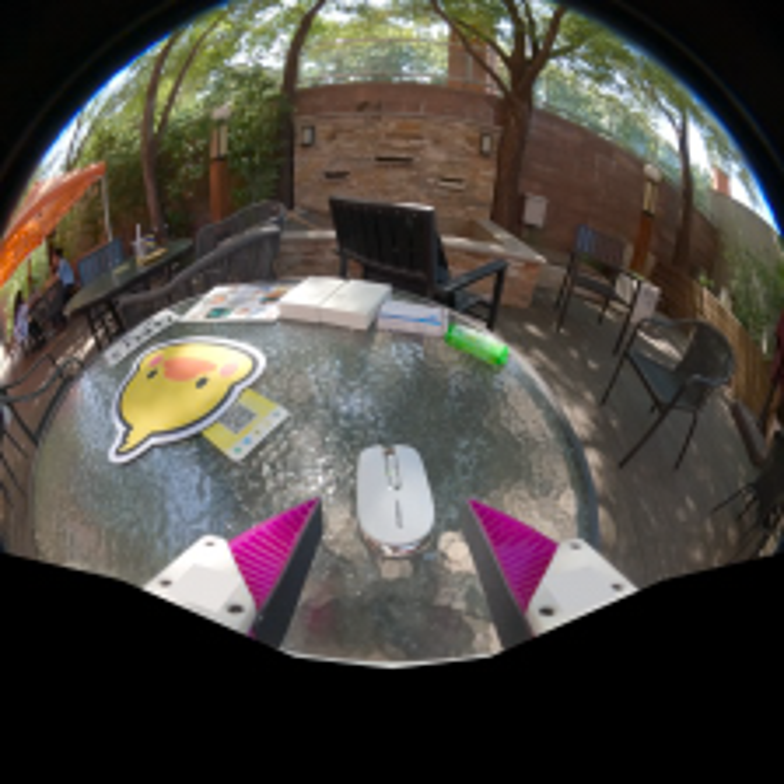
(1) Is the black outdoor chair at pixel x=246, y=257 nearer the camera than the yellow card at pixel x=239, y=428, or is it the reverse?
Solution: yellow card
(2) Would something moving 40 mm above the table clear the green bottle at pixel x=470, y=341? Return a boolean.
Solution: True
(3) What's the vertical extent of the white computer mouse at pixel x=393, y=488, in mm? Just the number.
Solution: 20
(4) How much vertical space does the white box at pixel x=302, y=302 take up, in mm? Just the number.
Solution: 30
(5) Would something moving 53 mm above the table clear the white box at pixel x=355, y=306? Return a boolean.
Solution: True
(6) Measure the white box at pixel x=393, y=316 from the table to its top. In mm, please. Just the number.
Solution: 21
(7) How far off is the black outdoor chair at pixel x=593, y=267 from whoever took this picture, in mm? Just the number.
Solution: 3165
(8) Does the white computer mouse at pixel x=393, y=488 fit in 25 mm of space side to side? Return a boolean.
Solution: False
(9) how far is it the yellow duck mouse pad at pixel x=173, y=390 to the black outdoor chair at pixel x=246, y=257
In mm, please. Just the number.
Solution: 623
